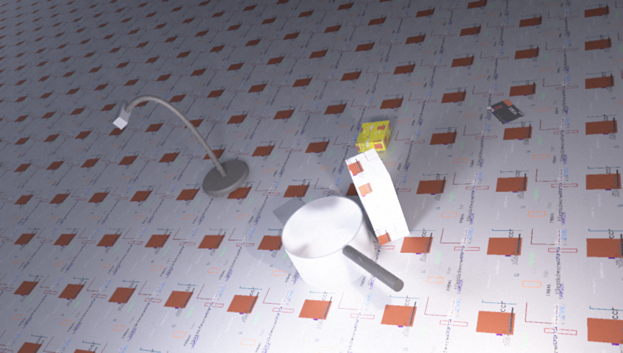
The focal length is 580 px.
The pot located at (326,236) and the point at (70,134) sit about 131 centimetres from each other.
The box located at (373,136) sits 143 centimetres from the camera.
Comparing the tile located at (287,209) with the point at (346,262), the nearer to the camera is the point at (346,262).
